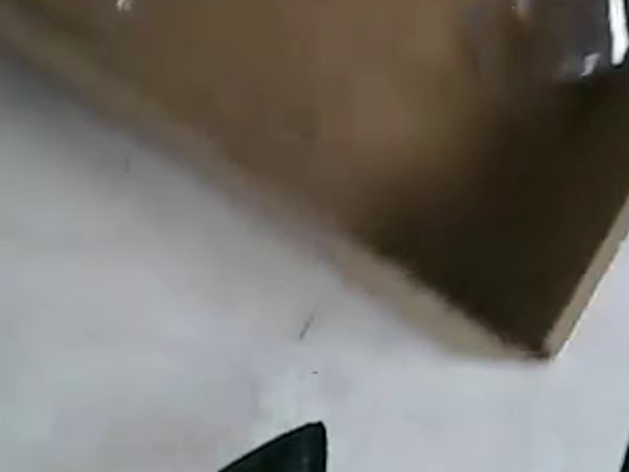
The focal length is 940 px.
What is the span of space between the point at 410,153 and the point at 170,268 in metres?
0.064

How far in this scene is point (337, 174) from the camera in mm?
227

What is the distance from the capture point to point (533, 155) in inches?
9.25

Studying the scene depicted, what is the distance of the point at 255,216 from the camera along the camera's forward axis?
220 millimetres

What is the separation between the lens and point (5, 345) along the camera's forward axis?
0.695 ft

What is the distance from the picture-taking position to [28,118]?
0.701ft

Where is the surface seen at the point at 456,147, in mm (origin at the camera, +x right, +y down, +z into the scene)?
(35, -22, 233)

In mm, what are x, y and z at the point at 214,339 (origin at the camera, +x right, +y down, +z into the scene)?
(-23, 24, 218)

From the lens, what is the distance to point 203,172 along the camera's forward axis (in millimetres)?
217

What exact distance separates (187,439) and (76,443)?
24 mm

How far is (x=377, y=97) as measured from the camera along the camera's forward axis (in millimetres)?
230

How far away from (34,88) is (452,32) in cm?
9.8

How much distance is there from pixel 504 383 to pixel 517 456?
0.062 feet

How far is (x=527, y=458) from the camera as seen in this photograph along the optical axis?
229 millimetres

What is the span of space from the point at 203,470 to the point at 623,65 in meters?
0.143

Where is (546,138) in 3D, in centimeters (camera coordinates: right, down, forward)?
(5.8, -2.5, 23.5)

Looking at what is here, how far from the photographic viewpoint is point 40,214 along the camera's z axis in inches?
8.40

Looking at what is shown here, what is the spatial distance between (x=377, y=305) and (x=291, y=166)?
0.039m
